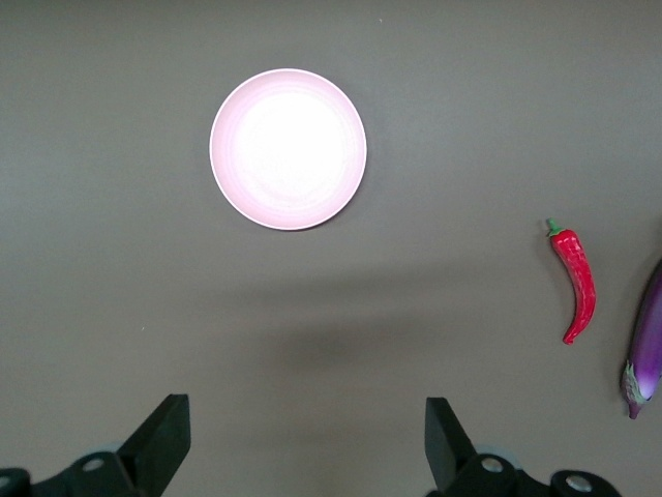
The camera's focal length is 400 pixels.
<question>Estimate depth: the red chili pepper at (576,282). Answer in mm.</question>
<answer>~526 mm</answer>
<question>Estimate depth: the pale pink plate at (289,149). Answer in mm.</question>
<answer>~516 mm</answer>
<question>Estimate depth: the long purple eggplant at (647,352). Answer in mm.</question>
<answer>~529 mm</answer>
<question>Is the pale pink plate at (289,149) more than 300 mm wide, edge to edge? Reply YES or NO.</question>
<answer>NO</answer>
